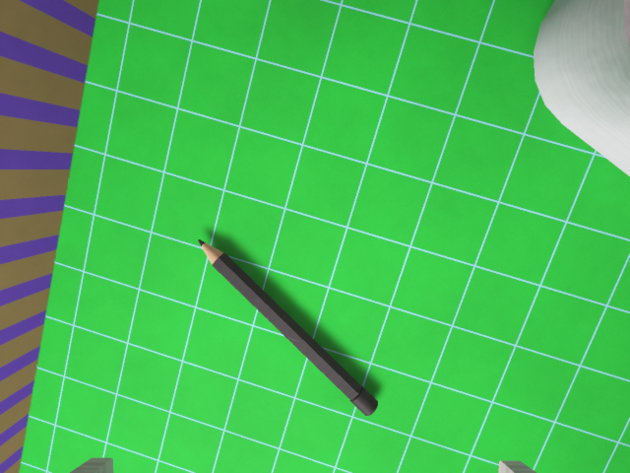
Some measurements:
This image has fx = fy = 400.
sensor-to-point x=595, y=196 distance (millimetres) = 206
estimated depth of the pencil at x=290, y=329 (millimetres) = 224
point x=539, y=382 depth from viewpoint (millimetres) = 225
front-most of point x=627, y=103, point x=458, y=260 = point x=627, y=103
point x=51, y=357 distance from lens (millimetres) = 255
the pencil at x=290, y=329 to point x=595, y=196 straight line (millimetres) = 174
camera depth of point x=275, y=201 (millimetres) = 224
